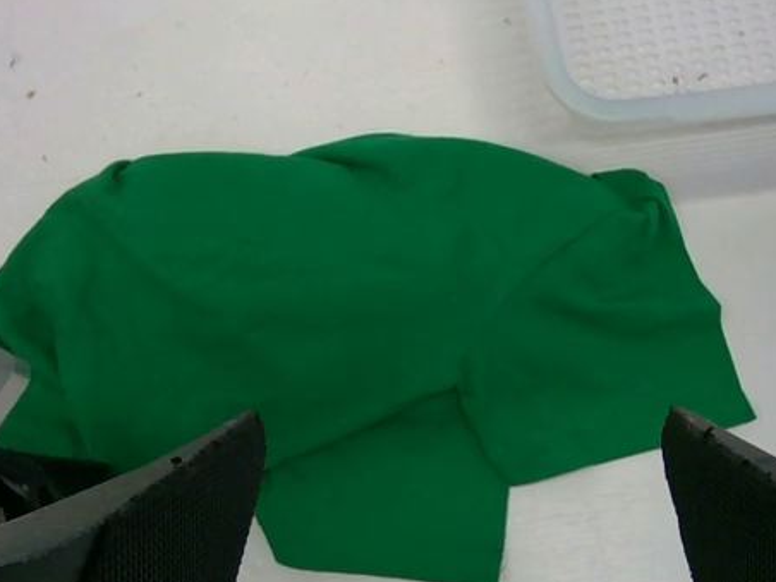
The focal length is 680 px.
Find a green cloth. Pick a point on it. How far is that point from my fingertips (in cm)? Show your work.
Where the fingertips would meet: pixel (464, 411), depth ≈ 14.9 cm
Green cloth: pixel (450, 320), depth ≈ 39.4 cm
Ahead = object depth - fingertip depth = 39.4 - 14.9 = 24.5 cm
Right of the fingertips ≈ -1.0 cm
Down from the fingertips ≈ -2.4 cm
Distance = √(ahead² + right² + down²) = √(24.5² + (-1.0)² + (-2.4)²) = 24.6 cm
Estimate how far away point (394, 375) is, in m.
0.39
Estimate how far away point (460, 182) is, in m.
0.41
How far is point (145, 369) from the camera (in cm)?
40.3
